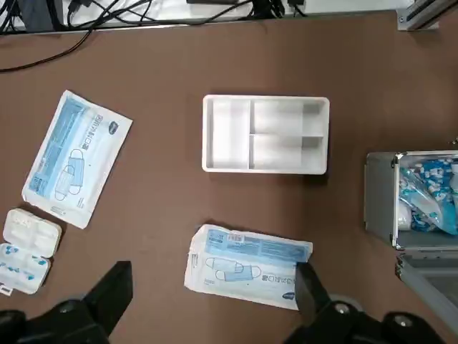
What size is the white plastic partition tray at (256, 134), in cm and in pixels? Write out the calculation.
True span: about 23.9 cm
Opposite edges: (202, 132), (327, 136)
Span in the image = sqrt((327 - 202)^2 + (136 - 132)^2) = 125 px
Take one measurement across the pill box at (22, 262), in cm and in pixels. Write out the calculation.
True span: about 16.4 cm
Opposite edges: (14, 289), (36, 216)
Span in the image = sqrt((36 - 14)^2 + (289 - 216)^2) = 76 px
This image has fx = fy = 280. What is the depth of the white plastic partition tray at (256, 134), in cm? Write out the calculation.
Distance from the camera = focal length * true span / span in the image = 280 * 23.9 / 125 = 53.5 cm
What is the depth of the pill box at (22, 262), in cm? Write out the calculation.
Distance from the camera = focal length * true span / span in the image = 280 * 16.4 / 76 = 60.4 cm
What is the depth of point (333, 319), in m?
0.090
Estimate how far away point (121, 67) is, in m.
0.552
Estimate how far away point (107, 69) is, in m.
0.553
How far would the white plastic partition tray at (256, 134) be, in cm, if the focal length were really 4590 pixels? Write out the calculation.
Distance from the camera = focal length * true span / span in the image = 4590 * 23.9 / 125 = 877.6 cm
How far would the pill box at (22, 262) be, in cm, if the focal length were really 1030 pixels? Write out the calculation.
Distance from the camera = focal length * true span / span in the image = 1030 * 16.4 / 76 = 222.3 cm
